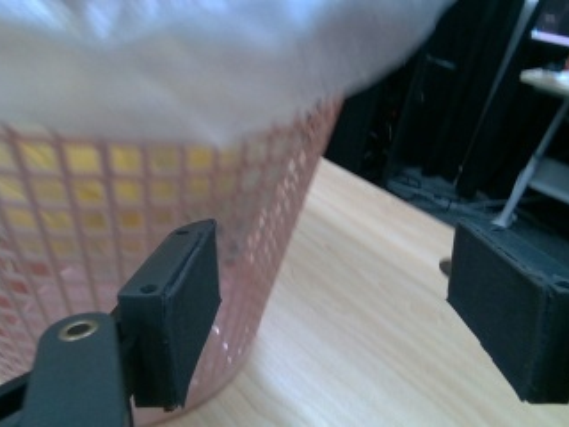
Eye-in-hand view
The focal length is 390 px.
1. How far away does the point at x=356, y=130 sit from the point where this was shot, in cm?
174.5 centimeters.
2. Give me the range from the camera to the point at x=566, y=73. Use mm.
1308 millimeters.
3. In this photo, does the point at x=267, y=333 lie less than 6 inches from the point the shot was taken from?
No.
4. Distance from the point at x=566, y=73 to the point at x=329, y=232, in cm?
136.4 centimeters.
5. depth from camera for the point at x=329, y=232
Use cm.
45.8 centimeters.
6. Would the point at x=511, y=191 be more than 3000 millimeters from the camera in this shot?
No.
